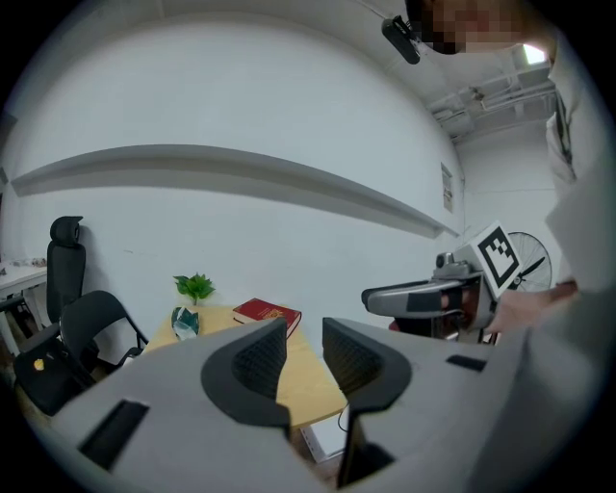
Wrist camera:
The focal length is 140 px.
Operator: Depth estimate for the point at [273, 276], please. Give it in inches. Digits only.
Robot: 30.9
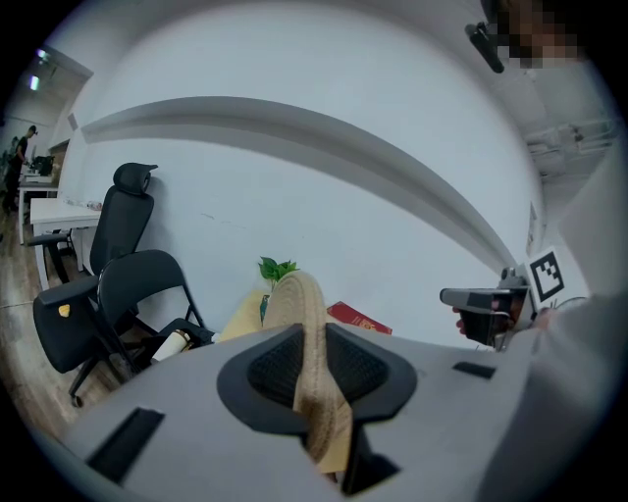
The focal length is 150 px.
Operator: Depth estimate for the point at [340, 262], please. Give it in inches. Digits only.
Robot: 26.9
